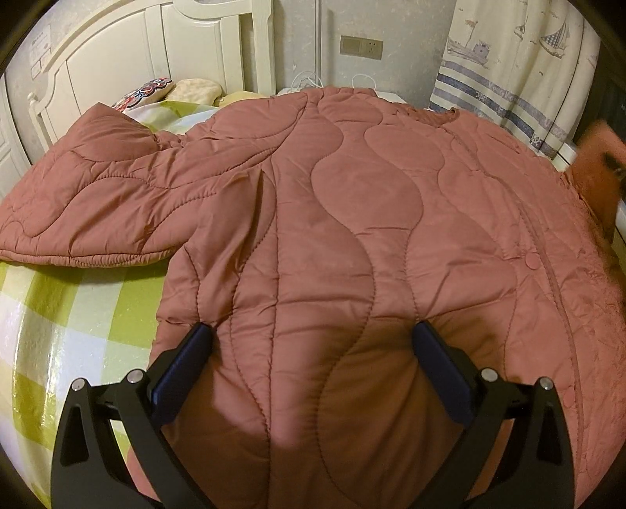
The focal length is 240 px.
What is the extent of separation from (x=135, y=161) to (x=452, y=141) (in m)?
0.313

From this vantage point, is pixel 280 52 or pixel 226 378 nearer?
pixel 226 378

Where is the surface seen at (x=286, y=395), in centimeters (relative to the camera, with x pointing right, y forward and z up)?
(-1.0, 8.4, -5.4)

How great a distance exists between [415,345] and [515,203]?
182 millimetres

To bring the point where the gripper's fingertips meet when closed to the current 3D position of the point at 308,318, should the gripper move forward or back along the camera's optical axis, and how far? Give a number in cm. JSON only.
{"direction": "back", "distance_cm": 2.8}

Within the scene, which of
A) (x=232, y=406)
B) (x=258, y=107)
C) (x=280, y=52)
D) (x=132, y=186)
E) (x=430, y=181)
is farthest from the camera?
(x=280, y=52)

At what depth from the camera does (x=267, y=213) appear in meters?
0.136

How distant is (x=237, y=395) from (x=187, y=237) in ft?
0.274

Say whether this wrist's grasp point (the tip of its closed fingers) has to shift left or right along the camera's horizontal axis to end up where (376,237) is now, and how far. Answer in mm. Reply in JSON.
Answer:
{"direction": "right", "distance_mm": 36}

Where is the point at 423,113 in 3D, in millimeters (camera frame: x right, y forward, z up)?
(161, 276, 208)

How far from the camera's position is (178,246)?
12.0 centimetres

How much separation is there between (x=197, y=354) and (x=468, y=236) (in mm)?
165

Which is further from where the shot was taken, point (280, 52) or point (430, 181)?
point (280, 52)

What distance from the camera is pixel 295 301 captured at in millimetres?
107

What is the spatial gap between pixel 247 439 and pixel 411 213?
0.495 ft

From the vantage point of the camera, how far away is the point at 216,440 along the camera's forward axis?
7.0cm

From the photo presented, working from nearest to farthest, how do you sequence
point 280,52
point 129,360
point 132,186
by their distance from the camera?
point 129,360
point 132,186
point 280,52

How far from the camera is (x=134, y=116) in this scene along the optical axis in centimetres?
23.6

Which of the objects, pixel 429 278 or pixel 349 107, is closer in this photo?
pixel 429 278

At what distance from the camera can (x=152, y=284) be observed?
13.4 cm

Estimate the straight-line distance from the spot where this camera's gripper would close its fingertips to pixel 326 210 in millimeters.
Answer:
65

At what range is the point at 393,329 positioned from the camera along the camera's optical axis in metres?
0.101

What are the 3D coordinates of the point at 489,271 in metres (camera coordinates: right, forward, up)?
(0.107, 0.117, -0.009)

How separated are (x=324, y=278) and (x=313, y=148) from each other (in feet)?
0.403

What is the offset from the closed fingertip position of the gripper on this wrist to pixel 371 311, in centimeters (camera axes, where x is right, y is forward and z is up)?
(2.7, -2.5, 1.1)

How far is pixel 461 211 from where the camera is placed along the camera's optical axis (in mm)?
148

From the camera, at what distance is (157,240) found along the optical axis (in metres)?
0.118
